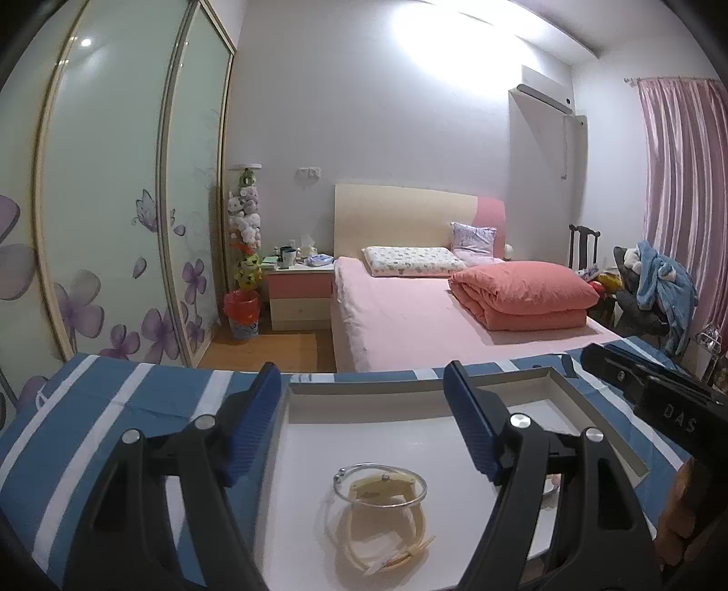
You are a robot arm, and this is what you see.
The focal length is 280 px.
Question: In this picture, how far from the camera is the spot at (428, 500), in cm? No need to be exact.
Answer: Estimated at 17 cm.

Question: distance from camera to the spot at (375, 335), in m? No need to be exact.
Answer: Close to 1.09 m.

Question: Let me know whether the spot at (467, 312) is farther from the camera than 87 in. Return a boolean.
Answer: false

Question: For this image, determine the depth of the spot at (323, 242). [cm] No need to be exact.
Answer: It's roughly 212 cm from the lens.

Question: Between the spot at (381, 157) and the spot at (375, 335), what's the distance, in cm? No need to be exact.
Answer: Looks like 151 cm.

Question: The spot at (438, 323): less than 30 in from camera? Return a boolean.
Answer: false

